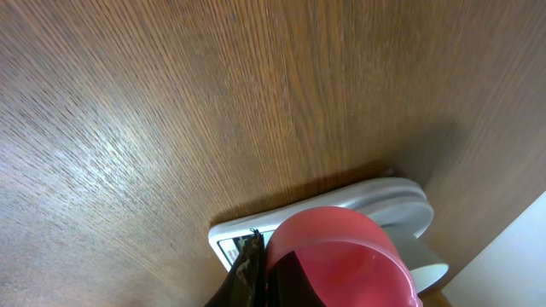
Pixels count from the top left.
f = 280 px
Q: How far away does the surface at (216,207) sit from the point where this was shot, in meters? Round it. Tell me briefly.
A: The camera sees the surface at (216,207) at a depth of 0.23 m.
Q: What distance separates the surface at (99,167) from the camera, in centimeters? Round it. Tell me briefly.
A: In camera coordinates, the surface at (99,167) has a depth of 17 cm.
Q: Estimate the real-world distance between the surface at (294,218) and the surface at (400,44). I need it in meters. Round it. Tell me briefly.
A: The real-world distance between the surface at (294,218) and the surface at (400,44) is approximately 0.14 m.
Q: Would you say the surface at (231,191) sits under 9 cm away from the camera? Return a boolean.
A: false
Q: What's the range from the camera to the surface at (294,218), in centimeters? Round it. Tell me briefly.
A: The estimated depth of the surface at (294,218) from the camera is 9 cm.
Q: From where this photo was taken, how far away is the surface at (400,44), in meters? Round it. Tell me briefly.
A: The z-distance from the camera to the surface at (400,44) is 0.17 m.
